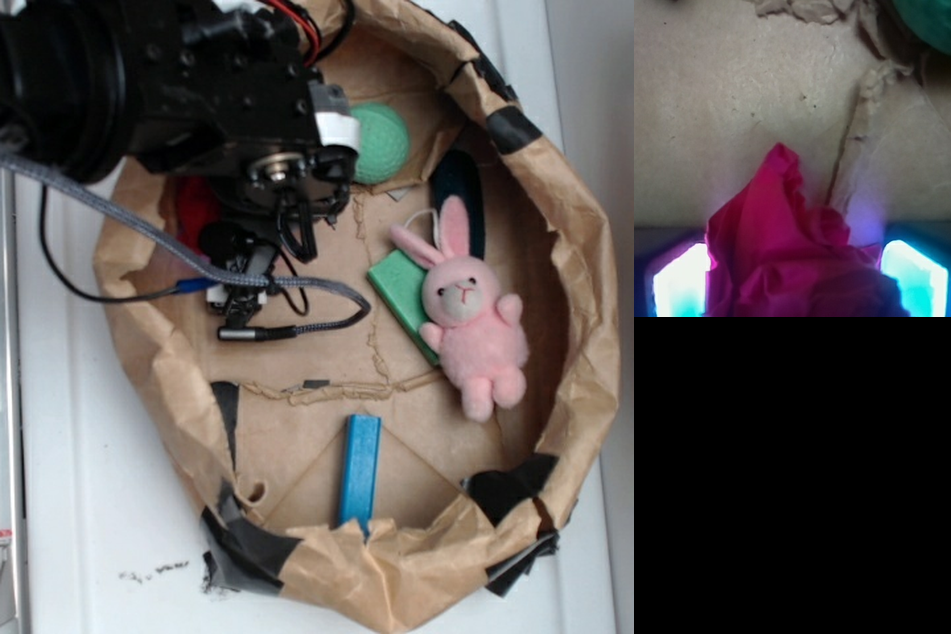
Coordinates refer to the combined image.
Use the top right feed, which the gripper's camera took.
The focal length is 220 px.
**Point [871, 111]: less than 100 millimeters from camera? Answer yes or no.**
yes

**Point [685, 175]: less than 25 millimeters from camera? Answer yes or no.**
no

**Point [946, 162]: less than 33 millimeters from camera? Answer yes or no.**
no

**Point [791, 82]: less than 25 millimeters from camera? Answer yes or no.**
no

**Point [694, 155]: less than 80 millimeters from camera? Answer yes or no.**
yes

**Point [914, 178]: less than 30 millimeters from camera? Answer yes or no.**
no

